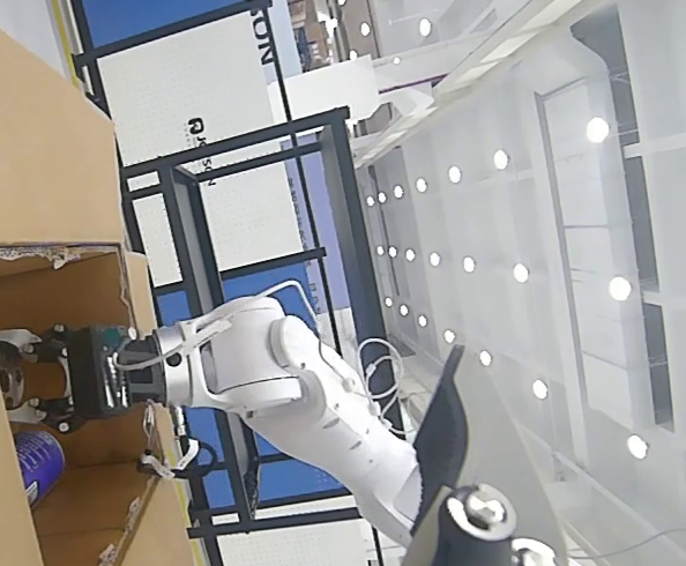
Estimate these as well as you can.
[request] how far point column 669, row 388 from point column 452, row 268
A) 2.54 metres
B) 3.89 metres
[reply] A
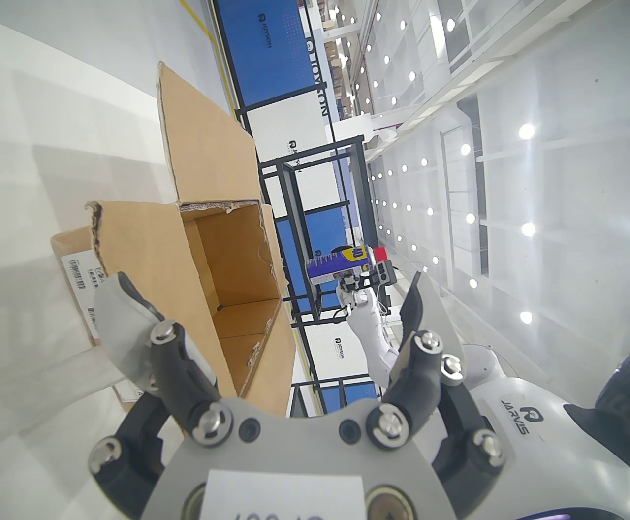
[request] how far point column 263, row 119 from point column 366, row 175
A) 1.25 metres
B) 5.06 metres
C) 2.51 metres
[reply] C
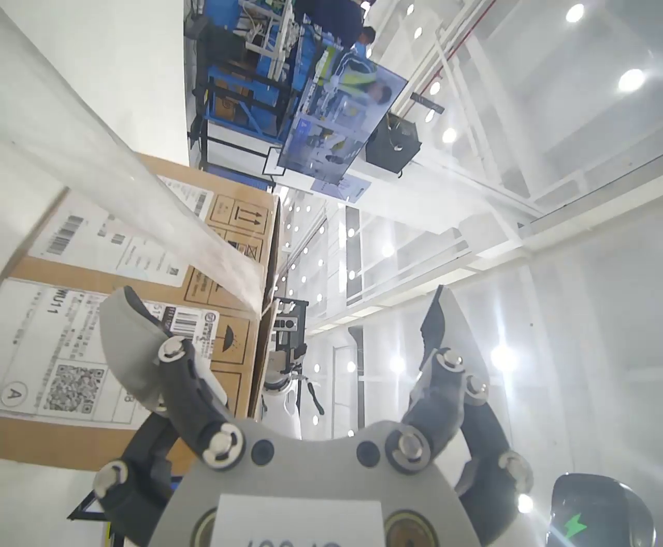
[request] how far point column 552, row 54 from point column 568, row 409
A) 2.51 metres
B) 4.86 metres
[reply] B
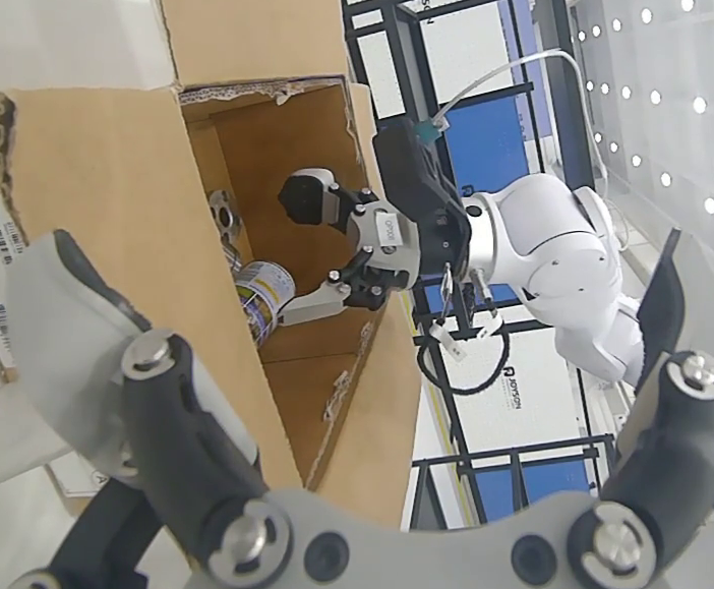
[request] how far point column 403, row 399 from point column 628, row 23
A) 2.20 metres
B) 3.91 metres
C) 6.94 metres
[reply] C
